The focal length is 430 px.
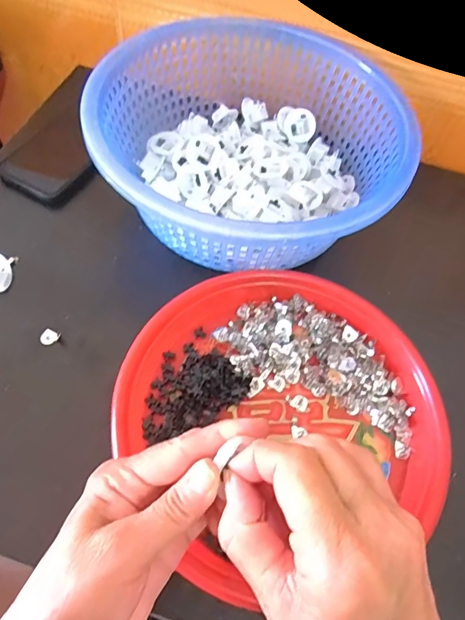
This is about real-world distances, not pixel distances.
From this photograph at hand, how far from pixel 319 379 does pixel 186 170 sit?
23.2cm

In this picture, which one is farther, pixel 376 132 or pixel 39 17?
pixel 39 17

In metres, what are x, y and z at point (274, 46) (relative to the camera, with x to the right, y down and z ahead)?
(0.043, -0.271, 0.441)

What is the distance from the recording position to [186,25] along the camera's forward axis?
1.369 feet

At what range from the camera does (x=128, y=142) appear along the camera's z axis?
1.379 feet

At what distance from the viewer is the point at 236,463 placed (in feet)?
0.67

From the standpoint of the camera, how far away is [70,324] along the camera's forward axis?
14.53 inches

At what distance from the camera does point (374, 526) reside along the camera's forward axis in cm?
15.6

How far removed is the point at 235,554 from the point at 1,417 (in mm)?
232

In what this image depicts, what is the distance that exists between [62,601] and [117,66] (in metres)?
0.39

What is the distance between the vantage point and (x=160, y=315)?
343 millimetres

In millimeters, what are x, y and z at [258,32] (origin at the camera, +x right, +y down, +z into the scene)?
(26, -281, 433)

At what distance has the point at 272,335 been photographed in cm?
36.2

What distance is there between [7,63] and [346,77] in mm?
464

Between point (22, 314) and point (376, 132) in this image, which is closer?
point (22, 314)

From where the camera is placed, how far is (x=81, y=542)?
19.2 centimetres

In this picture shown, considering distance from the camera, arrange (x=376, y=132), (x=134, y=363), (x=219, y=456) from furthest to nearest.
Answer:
(x=376, y=132)
(x=134, y=363)
(x=219, y=456)

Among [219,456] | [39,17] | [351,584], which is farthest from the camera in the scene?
[39,17]

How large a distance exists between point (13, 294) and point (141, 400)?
0.511ft

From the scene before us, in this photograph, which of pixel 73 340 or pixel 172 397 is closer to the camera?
pixel 172 397

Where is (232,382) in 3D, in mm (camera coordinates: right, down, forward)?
(0, 57, 338)

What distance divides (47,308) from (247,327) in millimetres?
173

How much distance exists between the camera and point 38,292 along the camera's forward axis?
37.7 centimetres
